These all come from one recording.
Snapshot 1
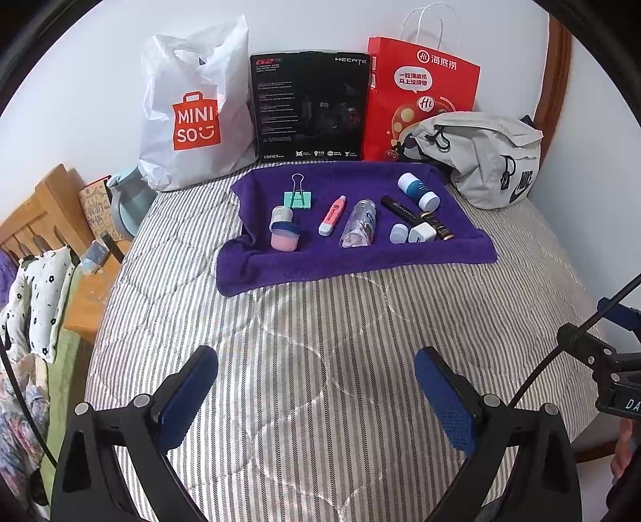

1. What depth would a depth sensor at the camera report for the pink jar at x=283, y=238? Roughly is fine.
301 mm
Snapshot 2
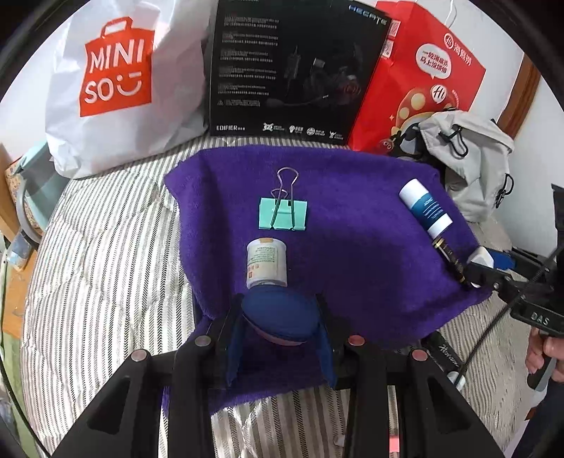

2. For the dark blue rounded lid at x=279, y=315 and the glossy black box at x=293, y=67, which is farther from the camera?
the glossy black box
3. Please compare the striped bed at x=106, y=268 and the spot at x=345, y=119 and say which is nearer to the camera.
the striped bed at x=106, y=268
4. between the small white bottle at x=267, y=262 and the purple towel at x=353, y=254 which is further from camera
the purple towel
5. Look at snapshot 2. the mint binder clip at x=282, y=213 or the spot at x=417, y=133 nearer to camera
the mint binder clip at x=282, y=213
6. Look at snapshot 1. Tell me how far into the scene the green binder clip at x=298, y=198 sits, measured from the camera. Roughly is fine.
362 mm
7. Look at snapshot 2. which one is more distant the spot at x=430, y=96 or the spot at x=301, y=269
the spot at x=430, y=96
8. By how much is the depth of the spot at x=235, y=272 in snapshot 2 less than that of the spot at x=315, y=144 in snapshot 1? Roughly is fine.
276 mm
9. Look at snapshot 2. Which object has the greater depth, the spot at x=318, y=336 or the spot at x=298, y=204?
the spot at x=298, y=204
